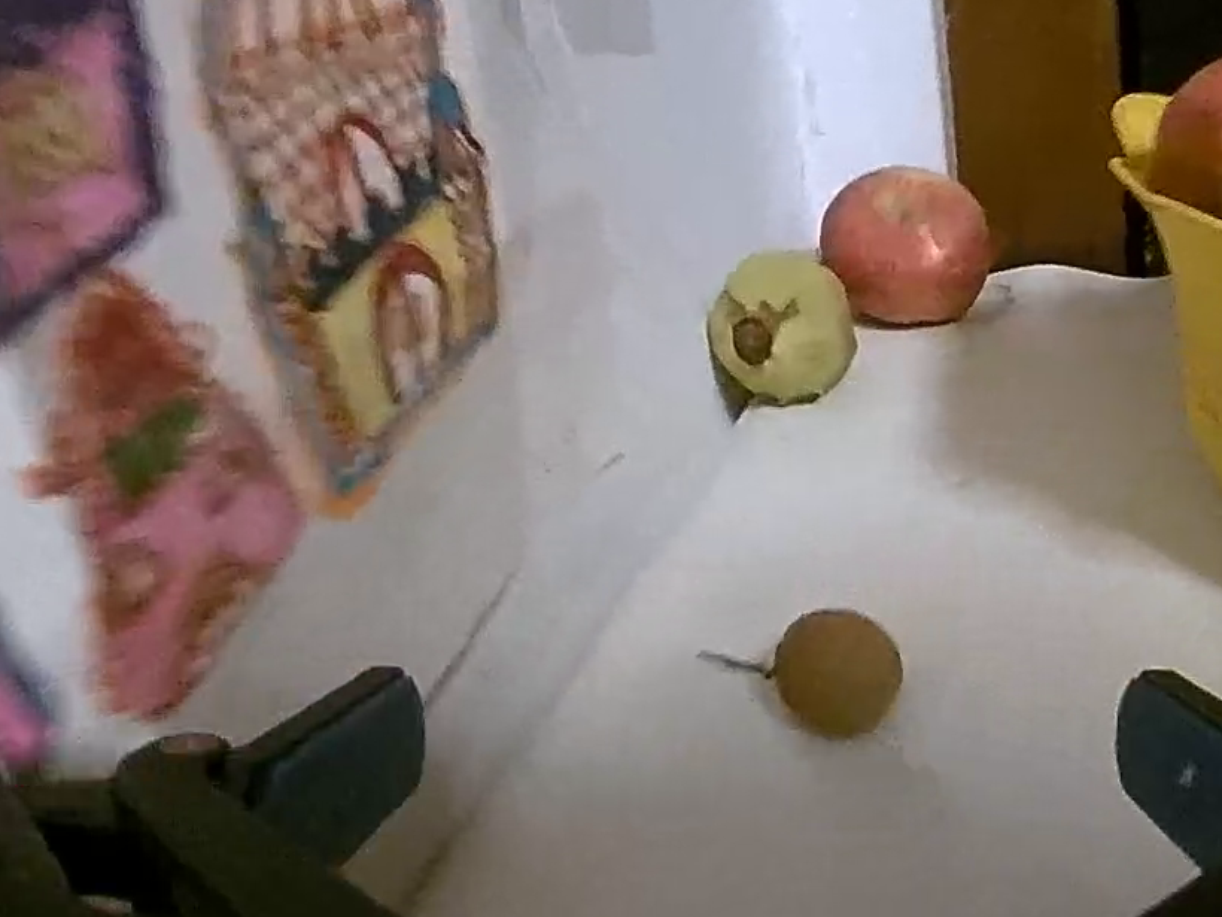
Turn this picture through a half turn: is the red apple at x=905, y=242 then on the right or left of it? Return JSON.
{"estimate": "left"}
Cutting away the image from the top down, is the small brown round fruit at x=838, y=665 gone before the red apple? Return JSON.
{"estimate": "no"}
Judging sizes from this photo as if everything were the same distance away, would you overestimate or underestimate the size of the red apple relative to the small brown round fruit at x=838, y=665? Return JSON.
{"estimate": "underestimate"}
If the photo is rotated 90 degrees clockwise, which ends up farther right: the red apple or the small brown round fruit at x=838, y=665? Return JSON.
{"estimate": "the red apple"}
If the small brown round fruit at x=838, y=665 and the red apple were lined up directly in front of the lens without changing how far each is from it, which would be at least partly hidden, the small brown round fruit at x=838, y=665 or the red apple? Return JSON.
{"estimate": "the red apple"}
Which direction, left or right, would you tug the small brown round fruit at x=838, y=665 to get it nearer the middle of the image? Return JSON.
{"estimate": "left"}
